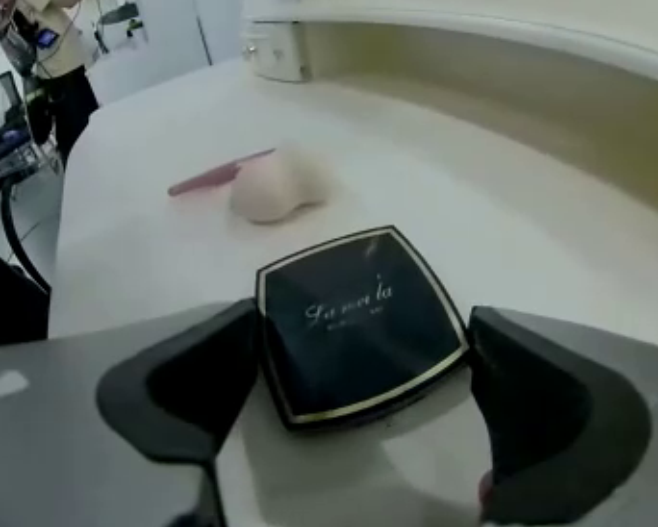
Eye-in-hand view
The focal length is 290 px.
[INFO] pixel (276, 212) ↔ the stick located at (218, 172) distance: 7.3 cm
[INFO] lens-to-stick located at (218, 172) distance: 19.5 cm
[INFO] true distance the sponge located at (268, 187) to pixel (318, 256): 5.0 cm
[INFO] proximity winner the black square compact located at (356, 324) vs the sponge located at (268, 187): the black square compact
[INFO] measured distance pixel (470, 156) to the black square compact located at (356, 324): 14.1 cm
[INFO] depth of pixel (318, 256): 12.4 cm
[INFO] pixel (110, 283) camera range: 15.4 cm
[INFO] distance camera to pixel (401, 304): 10.9 cm
